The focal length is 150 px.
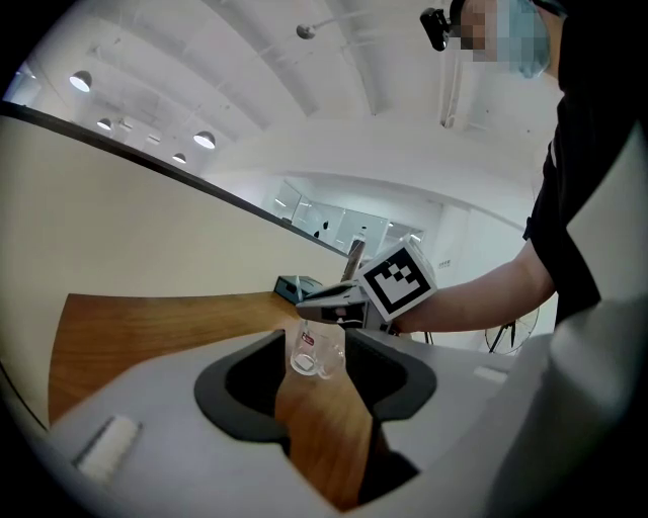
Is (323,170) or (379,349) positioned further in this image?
(323,170)

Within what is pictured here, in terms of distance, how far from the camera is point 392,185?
6.624ft

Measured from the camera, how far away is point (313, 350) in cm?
23.0

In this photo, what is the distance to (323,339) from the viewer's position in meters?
0.229

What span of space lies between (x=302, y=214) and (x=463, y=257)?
4.066 metres

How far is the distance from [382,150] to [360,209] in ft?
6.532

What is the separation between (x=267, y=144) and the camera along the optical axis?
319.1 cm

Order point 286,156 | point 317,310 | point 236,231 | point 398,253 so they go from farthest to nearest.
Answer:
point 286,156
point 236,231
point 317,310
point 398,253

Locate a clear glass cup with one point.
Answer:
(316,350)

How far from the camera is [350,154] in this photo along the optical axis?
2254mm

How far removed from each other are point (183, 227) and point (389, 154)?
2.649m

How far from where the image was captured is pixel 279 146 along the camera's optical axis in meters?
3.006

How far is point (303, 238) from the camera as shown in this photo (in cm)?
67.0

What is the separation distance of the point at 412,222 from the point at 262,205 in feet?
12.104

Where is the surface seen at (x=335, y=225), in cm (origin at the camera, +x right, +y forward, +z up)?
(40.3, 428.6, 91.3)

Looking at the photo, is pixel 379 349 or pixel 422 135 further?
pixel 422 135

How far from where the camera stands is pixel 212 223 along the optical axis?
1.032 feet

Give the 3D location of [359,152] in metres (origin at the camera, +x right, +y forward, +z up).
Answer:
(0.633, 2.191, 1.730)
